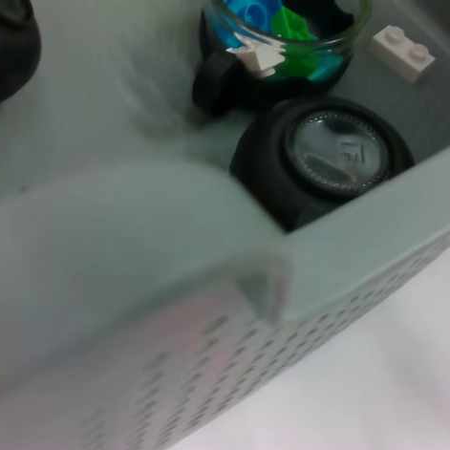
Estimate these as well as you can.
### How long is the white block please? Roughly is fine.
My estimate is 32 millimetres.

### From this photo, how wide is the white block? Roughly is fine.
Looks like 19 millimetres.

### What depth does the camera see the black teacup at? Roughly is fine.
That's 217 millimetres.

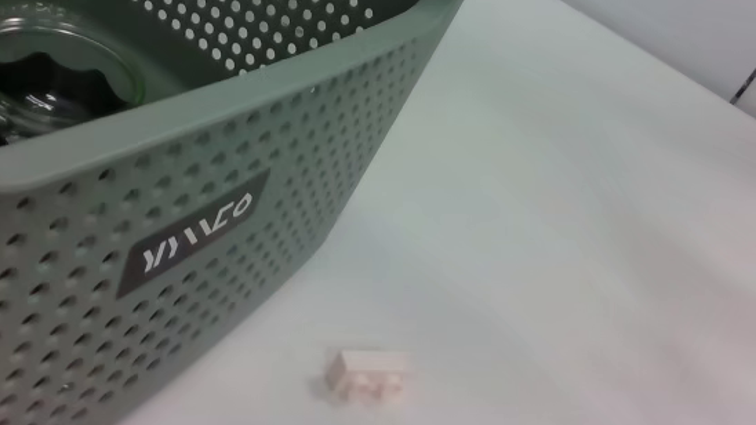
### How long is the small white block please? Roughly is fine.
My estimate is 34 millimetres.

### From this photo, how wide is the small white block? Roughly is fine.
Looks like 21 millimetres.

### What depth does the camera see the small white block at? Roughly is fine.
That's 345 millimetres.

